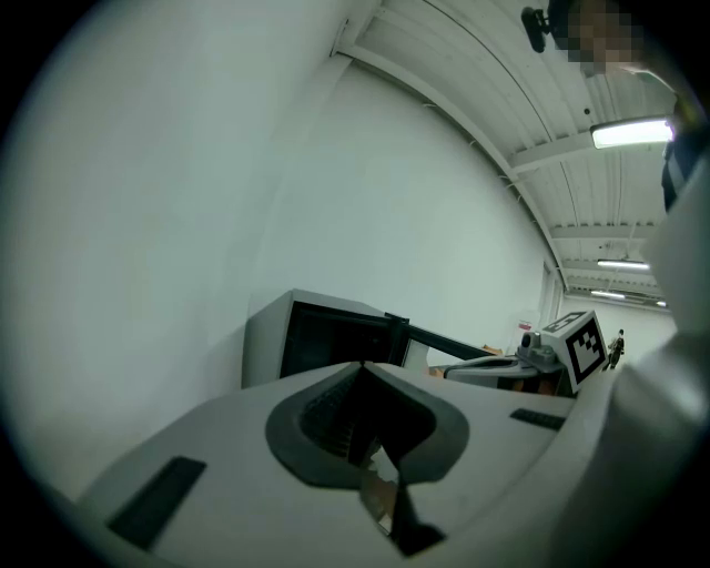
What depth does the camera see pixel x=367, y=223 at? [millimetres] 893
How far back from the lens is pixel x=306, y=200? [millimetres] 761
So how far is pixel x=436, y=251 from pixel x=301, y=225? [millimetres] 883
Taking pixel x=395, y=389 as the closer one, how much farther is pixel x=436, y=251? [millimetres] 1020
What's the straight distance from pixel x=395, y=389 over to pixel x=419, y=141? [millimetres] 1489
